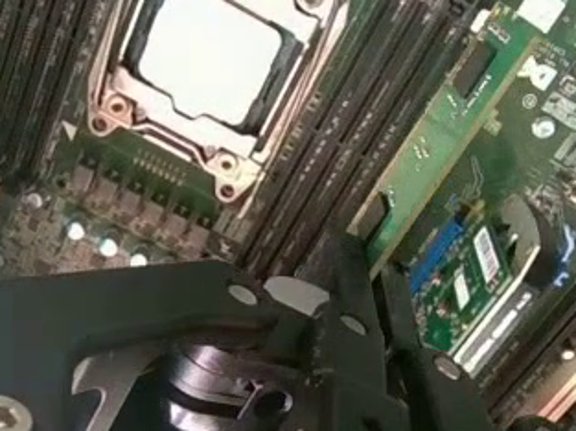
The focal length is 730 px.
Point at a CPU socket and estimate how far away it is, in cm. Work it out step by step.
Location: (223, 34)
Edges: (116, 0), (311, 90)
Size in the image = √((311 − 116)² + (90 − 0)²) = 215 px
True size ≈ 7.6 cm
Depth = focal length × true size / size in the image = 730 × 7.6 / 215 = 25.8 cm
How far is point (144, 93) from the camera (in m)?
0.271
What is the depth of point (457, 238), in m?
0.283
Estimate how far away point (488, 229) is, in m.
0.259
